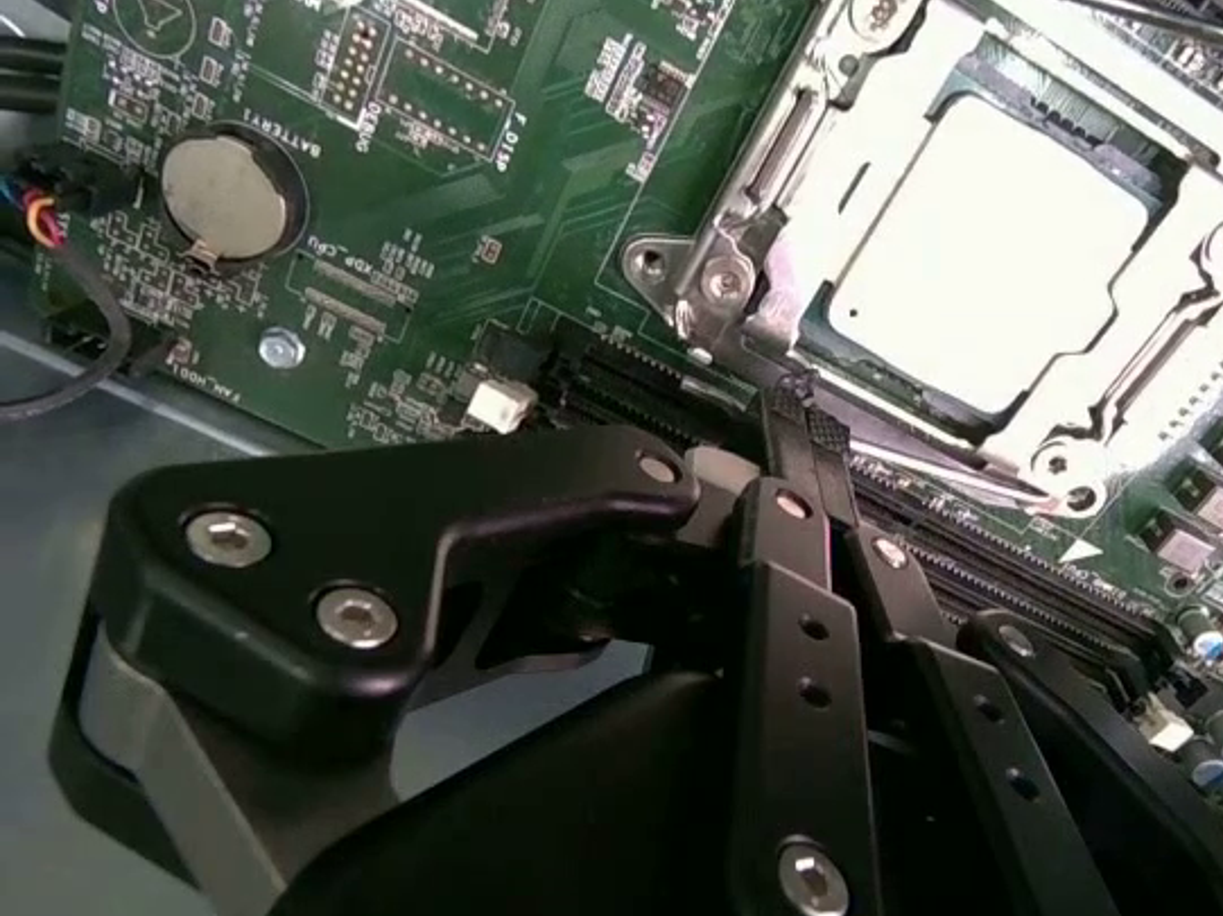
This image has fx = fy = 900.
the coin battery at (227, 193) width across (cm): 2.3
which farther the coin battery at (227, 193) or the thin metal locking lever at (950, 469): thin metal locking lever
distance camera to the silver cpu cover at (778, 168) (cm): 14.0
